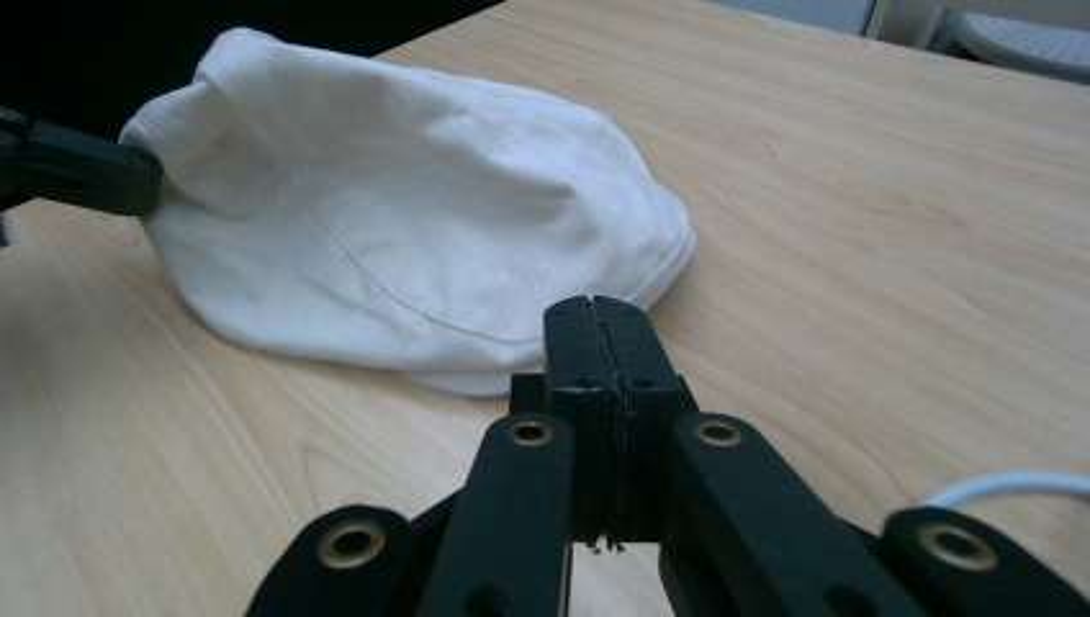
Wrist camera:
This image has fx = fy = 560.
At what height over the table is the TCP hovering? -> around 9.3 cm
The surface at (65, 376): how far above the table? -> around 0.0 cm
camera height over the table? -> around 18.0 cm
